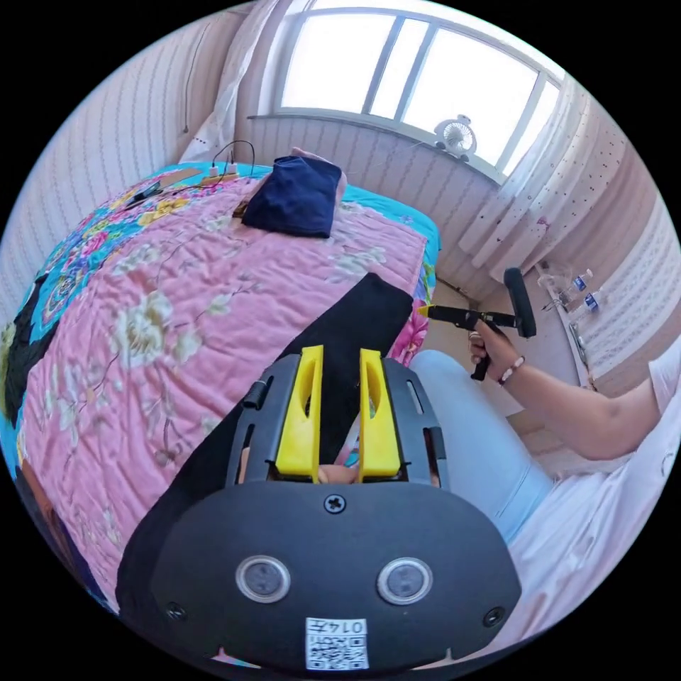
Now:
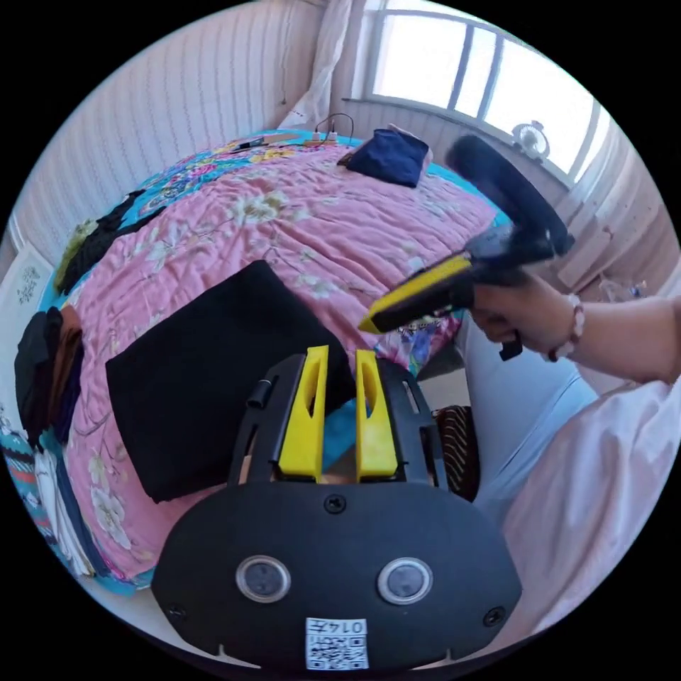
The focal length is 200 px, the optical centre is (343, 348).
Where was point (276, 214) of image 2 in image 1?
[160, 346]
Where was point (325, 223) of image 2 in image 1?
[217, 358]
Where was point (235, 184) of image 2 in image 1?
[116, 281]
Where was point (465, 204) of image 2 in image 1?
[390, 244]
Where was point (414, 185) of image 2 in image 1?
[327, 234]
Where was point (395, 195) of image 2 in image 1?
[303, 262]
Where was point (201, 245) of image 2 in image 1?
[100, 408]
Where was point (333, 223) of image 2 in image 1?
[227, 357]
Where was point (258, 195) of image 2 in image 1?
[139, 303]
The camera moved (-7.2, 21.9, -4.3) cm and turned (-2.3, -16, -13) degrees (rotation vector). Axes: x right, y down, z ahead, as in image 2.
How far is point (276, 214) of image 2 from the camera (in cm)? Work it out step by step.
Same point in image 1: (160, 346)
Lens distortion: too large to triangulate
Depth ≈ 37.3 cm
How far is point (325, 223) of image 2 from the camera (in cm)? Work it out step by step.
Same point in image 1: (217, 358)
Lens distortion: too large to triangulate
Depth ≈ 35.6 cm
